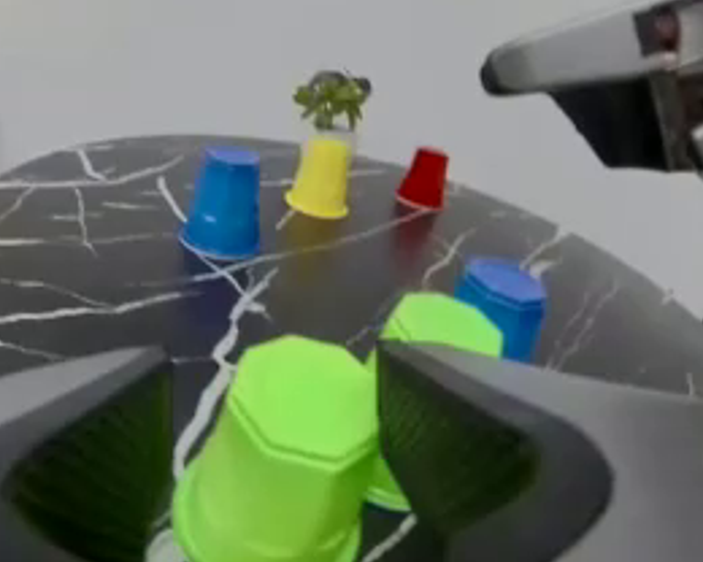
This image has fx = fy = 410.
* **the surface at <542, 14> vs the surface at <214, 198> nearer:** surface at <214, 198>
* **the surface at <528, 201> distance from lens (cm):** 86.1
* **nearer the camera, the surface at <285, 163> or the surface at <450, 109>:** surface at <285, 163>
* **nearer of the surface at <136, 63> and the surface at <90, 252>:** surface at <90, 252>
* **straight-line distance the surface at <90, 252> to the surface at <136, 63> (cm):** 70.2
